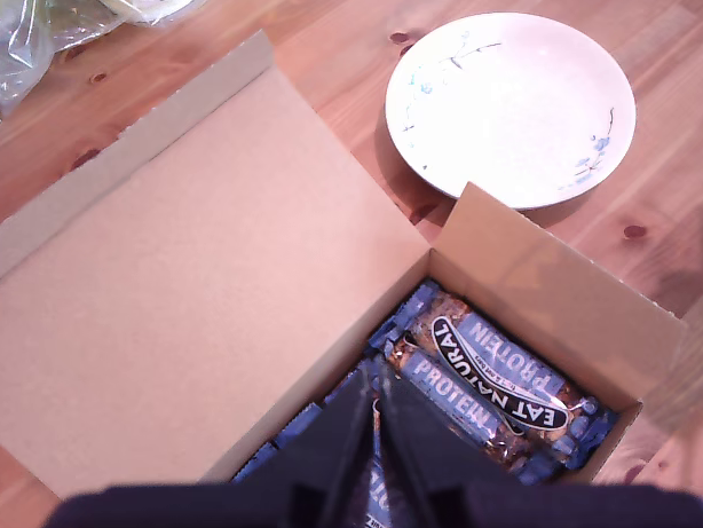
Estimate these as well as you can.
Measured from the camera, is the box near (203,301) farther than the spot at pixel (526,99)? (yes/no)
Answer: no
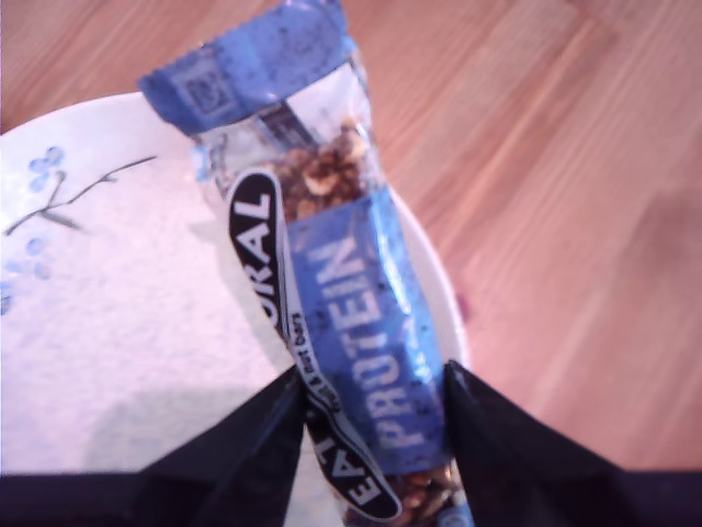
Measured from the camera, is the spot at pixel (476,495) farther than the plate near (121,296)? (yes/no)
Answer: no
